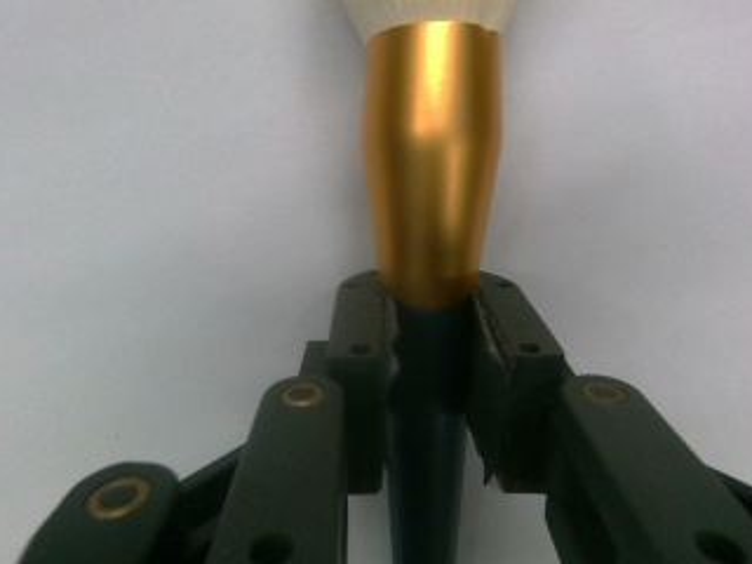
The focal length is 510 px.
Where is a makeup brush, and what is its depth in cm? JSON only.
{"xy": [428, 38], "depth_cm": 7.1}
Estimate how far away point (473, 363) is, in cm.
8.3
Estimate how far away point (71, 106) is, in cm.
10.4
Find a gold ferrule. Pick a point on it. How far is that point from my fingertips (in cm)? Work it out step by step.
Where the fingertips would meet: pixel (420, 316), depth ~ 11.4 cm
Gold ferrule: pixel (433, 78), depth ~ 7.1 cm
Forward = object depth - fingertip depth = 7.1 - 11.4 = -4.3 cm
Right of the fingertips ~ -0.2 cm
Down from the fingertips ~ -3.6 cm
Total distance = sqrt(forward**2 + right**2 + down**2) = sqrt((-4.3)**2 + (-0.2)**2 + (-3.6)**2) = 5.6 cm
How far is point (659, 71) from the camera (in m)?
0.110
